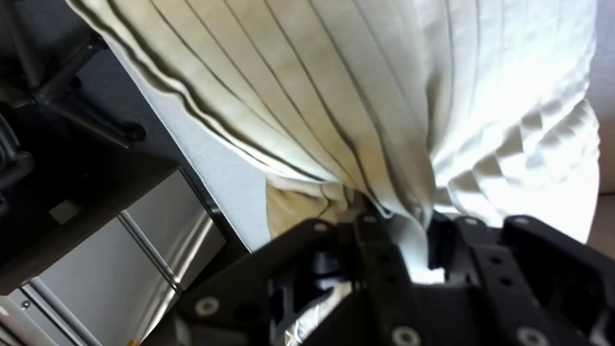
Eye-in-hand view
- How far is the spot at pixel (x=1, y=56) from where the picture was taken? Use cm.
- about 132.8 cm
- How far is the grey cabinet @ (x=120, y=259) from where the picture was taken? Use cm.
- about 108.6 cm
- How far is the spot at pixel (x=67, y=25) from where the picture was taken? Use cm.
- about 122.1 cm
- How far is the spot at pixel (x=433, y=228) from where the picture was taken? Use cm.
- about 12.5 cm
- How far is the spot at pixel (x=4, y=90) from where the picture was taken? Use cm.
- about 129.8 cm
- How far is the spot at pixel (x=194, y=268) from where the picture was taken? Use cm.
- about 131.2 cm
